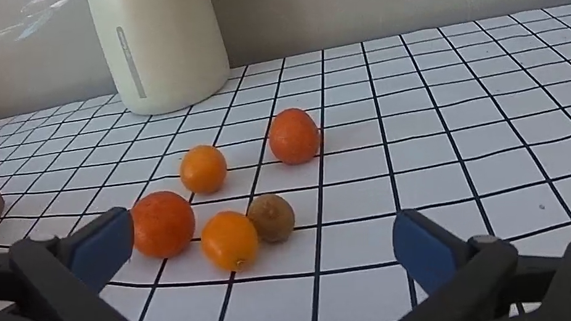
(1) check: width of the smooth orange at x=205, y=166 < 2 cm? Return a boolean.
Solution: False
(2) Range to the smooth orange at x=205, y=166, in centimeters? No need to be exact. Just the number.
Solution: 31
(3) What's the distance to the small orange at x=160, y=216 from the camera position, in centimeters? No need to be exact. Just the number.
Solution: 25
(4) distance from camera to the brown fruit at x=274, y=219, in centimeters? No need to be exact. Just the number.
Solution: 25
